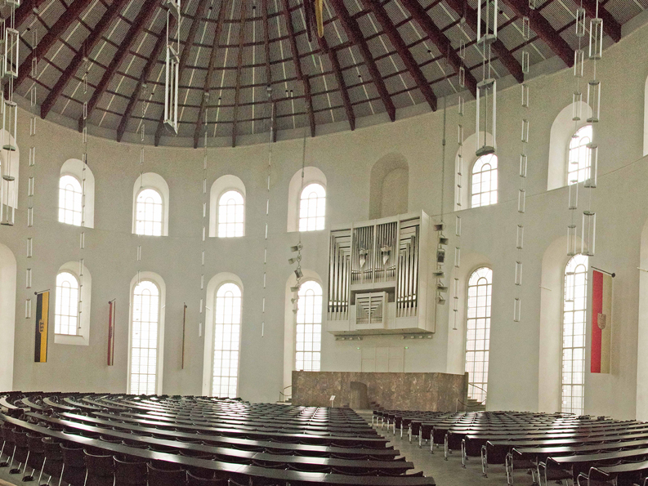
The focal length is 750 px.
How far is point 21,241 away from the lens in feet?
90.3

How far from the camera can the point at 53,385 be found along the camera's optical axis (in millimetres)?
27977

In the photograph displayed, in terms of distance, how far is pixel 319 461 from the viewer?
7.68 m

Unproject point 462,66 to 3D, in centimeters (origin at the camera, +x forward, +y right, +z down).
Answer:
(2457, 460, -587)

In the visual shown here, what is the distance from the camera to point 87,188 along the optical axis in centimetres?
3069

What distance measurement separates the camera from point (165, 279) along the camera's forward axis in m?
30.9

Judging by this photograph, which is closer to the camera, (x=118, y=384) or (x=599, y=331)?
(x=599, y=331)

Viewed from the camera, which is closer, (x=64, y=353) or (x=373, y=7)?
(x=373, y=7)

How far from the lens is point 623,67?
815 inches

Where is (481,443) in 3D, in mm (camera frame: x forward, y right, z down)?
(10689, 2287, 2915)

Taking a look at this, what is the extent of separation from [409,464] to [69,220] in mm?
24966

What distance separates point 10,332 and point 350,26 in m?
16.0

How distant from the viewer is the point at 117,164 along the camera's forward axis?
31112mm

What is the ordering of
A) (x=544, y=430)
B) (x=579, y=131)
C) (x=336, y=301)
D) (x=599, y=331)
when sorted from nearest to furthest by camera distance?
(x=544, y=430), (x=599, y=331), (x=579, y=131), (x=336, y=301)

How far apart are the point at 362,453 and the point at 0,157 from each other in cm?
2248

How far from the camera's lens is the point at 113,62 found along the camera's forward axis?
2661 centimetres

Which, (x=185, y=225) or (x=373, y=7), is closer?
(x=373, y=7)

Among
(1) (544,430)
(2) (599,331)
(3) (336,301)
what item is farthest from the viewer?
(3) (336,301)

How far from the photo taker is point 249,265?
30501mm

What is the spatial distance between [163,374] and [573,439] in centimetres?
2219

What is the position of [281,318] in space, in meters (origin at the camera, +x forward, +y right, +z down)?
(29.62, -1.66, 2.97)

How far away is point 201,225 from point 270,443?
75.1ft

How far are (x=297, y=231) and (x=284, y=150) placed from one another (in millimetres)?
3446
